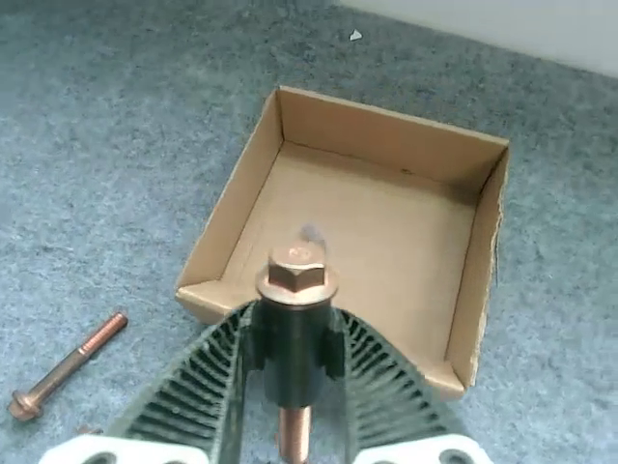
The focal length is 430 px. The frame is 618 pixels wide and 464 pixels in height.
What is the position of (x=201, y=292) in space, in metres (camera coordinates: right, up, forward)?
(-0.063, -0.032, 0.231)

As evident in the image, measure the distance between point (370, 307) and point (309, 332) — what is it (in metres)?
0.170

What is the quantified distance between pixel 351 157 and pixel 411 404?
0.823 feet

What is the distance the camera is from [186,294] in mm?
222

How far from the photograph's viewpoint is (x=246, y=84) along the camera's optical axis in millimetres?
355

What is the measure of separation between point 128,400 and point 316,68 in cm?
27.9

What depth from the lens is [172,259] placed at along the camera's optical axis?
291 mm

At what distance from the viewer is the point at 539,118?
13.21 inches

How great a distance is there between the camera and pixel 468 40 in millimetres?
372

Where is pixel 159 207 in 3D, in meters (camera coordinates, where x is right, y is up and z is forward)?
(-0.113, 0.018, 0.308)

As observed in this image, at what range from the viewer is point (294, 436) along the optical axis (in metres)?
0.124

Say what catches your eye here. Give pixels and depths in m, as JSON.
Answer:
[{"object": "cardboard box", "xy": [386, 127], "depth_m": 0.282}, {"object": "copper bolt", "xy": [296, 274], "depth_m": 0.103}, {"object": "black sleeve", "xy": [292, 362], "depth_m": 0.111}]

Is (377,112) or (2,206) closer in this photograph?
(377,112)

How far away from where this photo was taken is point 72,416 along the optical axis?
0.251m

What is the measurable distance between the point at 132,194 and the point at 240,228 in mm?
87

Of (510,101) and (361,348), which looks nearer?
(361,348)

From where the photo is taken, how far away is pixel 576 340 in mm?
264

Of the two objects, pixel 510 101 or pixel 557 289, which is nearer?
pixel 557 289
